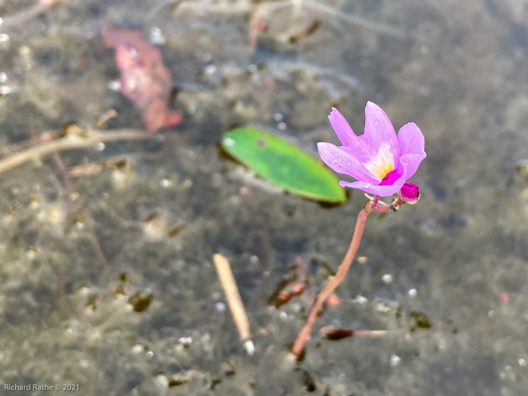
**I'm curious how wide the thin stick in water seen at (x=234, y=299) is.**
I'd say 0.2 centimeters.

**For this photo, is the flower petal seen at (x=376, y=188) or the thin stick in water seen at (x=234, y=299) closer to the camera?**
The flower petal.

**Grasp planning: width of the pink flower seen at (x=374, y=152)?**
About 1.1 centimeters across.

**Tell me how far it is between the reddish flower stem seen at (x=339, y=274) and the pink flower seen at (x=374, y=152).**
They're about 1.8 centimeters apart.

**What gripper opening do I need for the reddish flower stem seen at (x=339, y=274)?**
About 0.1 centimeters across.

